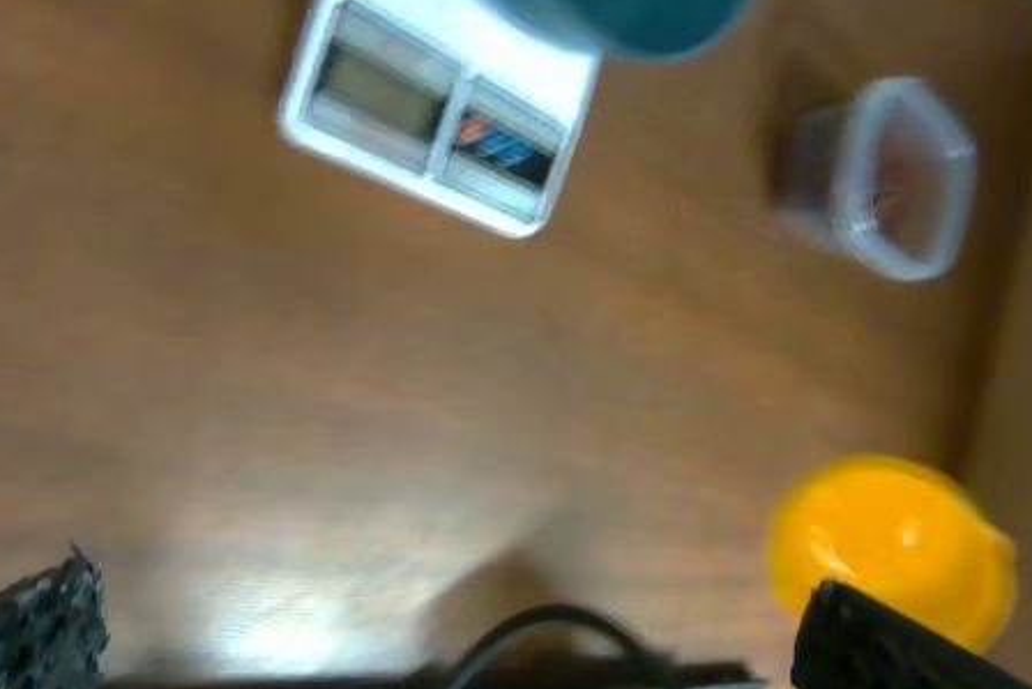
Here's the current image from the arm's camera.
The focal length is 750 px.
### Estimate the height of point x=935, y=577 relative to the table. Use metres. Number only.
0.235

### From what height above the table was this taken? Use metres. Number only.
0.325

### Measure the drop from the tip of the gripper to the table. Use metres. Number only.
0.253

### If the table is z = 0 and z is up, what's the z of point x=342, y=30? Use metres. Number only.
0.020

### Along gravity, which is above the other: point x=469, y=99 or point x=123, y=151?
point x=469, y=99

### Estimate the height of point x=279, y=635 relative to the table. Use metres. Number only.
0.000

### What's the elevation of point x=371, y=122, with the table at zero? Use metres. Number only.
0.017

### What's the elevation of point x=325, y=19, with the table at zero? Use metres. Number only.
0.019

